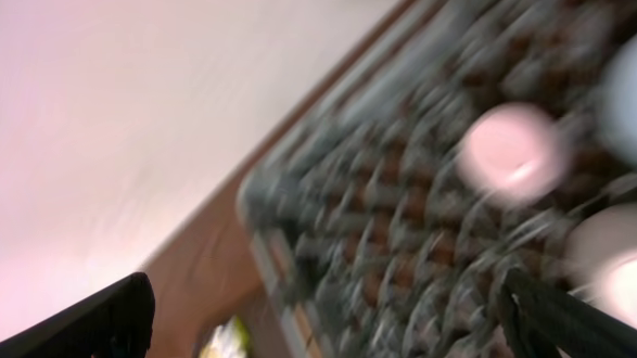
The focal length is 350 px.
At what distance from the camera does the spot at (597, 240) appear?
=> 22.7 centimetres
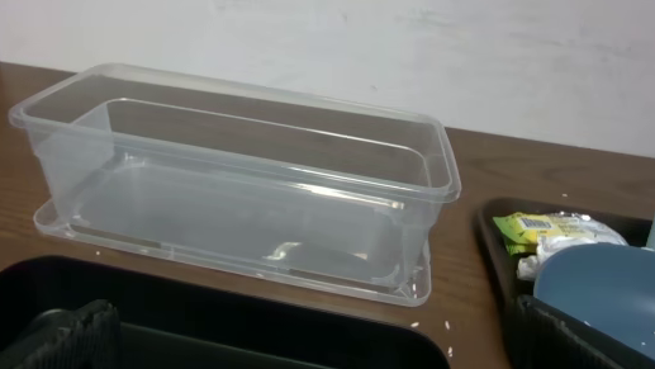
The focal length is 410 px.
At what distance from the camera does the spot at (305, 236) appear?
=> 31.0 centimetres
